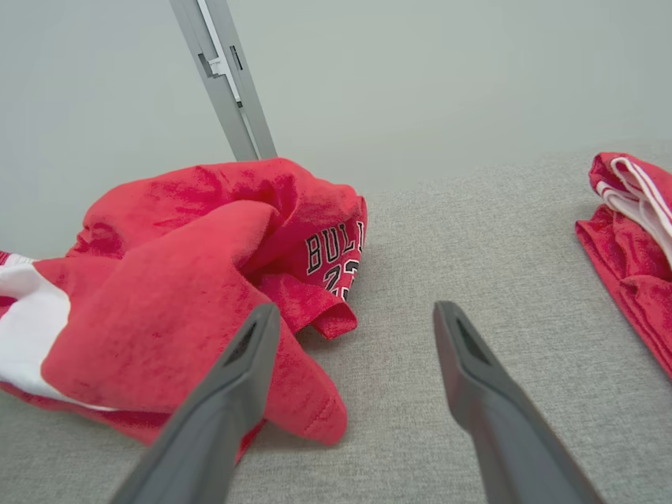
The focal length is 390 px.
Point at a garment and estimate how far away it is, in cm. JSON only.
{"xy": [94, 330], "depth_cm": 16.4}
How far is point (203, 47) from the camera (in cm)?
60.4
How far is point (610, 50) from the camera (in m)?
0.58
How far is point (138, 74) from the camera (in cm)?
63.1
